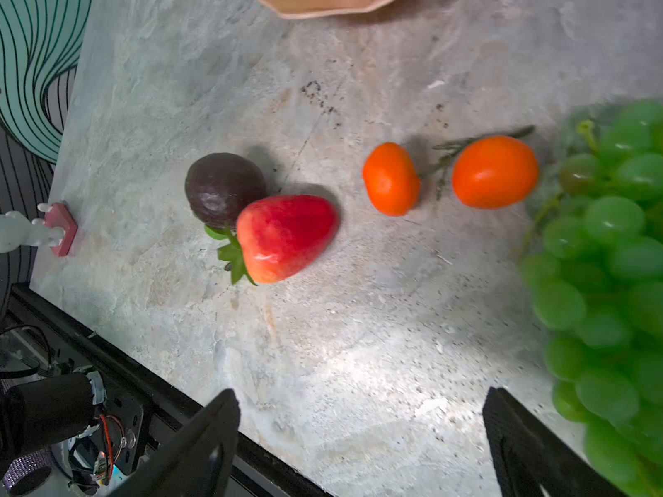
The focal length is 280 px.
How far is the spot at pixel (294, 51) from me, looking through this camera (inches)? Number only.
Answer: 10.2
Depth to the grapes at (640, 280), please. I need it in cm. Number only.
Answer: 9.2
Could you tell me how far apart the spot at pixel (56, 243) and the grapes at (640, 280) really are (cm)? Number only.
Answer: 59.0
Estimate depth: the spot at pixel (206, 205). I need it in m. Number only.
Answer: 0.216
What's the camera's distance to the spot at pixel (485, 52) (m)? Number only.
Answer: 0.174
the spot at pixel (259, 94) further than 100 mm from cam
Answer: yes
